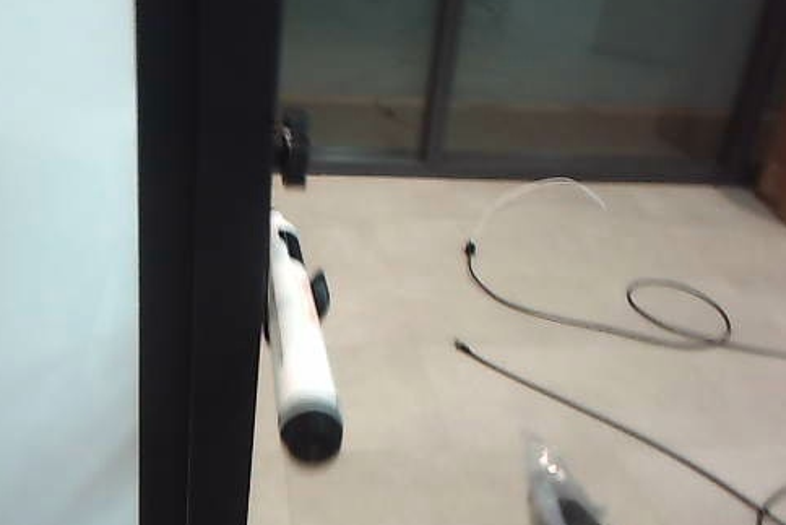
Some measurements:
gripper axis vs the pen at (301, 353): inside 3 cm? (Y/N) N
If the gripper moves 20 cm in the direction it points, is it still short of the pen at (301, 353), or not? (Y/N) N
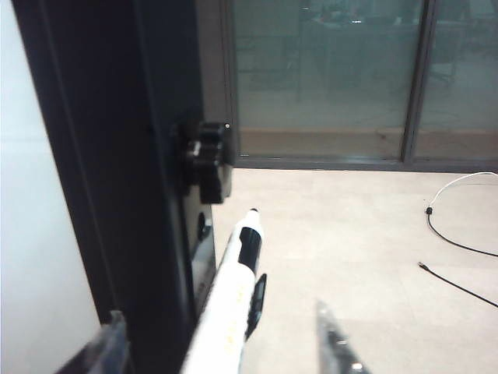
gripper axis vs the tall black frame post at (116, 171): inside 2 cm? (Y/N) N
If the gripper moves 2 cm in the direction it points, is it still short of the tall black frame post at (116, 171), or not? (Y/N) N
